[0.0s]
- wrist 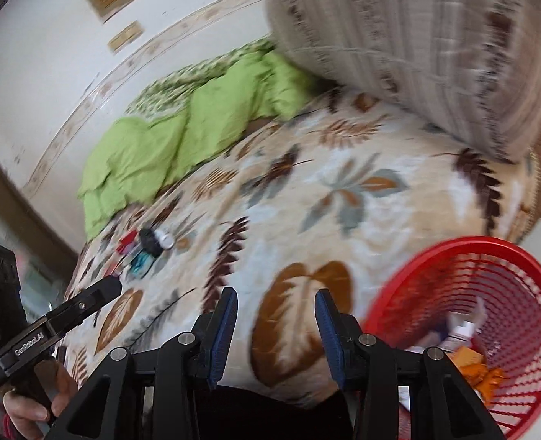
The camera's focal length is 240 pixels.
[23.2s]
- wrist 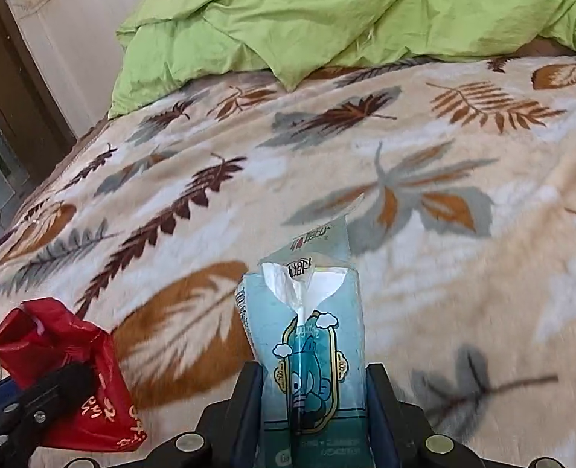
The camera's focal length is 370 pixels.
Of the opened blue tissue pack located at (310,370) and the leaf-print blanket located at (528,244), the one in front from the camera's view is the opened blue tissue pack.
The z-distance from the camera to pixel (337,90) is 19 in.
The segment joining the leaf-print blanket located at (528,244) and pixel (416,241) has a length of 3 in.
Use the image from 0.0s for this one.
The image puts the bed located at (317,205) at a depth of 13 in.
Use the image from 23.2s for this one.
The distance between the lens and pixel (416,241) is 9 in.
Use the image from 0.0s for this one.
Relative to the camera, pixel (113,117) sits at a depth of 34 in.
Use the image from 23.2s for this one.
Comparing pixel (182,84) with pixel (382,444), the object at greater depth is pixel (182,84).
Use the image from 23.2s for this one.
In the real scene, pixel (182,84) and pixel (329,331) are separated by 26 in, point to point.
